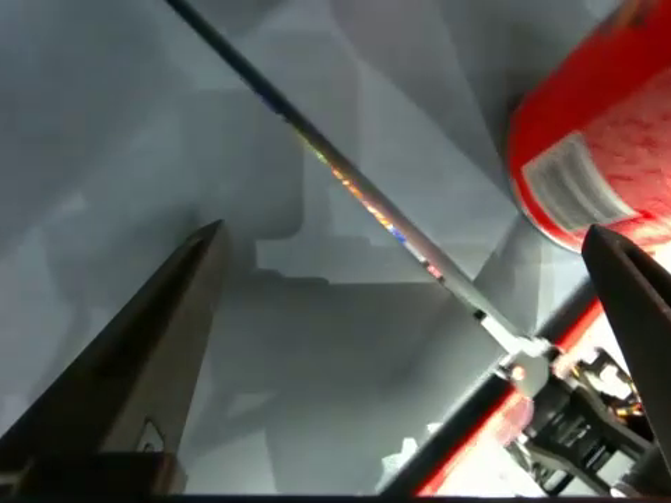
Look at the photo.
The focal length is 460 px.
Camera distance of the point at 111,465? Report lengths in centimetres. 6.6 centimetres
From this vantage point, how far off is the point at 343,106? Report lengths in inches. 6.3 inches
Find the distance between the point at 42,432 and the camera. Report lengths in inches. 2.8 inches
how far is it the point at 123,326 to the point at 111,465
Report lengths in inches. 1.2 inches
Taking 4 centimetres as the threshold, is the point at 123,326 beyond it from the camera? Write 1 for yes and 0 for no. 1
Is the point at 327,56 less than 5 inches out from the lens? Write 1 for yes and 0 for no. 0
